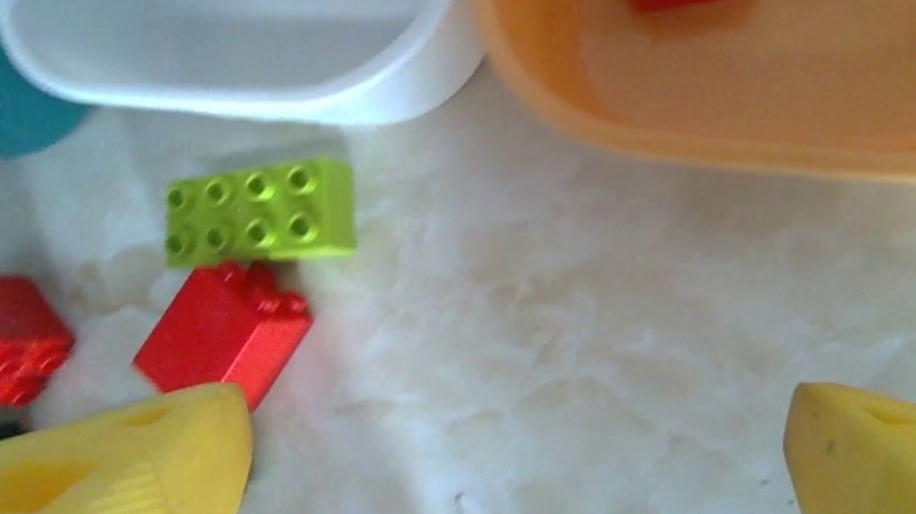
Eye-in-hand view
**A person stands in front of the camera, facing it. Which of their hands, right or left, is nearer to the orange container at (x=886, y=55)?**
left

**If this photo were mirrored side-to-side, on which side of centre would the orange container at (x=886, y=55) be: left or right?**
left

